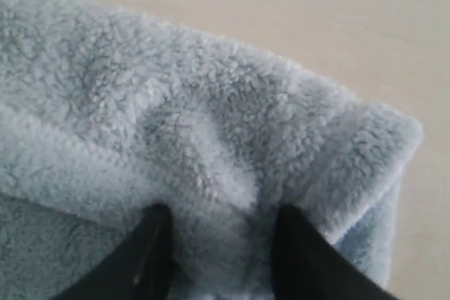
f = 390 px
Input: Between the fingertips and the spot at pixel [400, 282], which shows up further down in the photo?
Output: The spot at pixel [400, 282].
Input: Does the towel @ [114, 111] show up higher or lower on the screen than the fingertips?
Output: Higher.
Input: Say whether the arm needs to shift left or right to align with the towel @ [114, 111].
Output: Left.
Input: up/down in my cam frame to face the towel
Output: Up.
